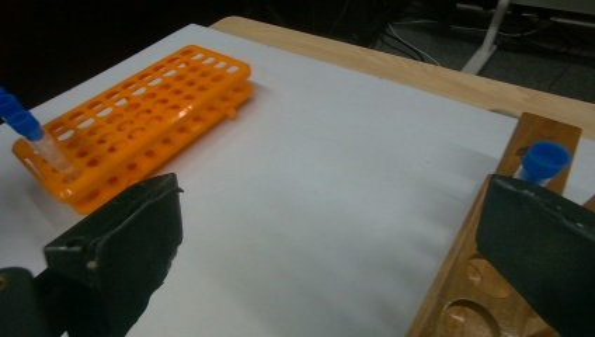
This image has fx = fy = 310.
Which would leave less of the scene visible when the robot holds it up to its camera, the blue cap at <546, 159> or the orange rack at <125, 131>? the orange rack
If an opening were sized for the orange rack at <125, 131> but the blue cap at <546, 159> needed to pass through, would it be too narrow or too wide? too wide
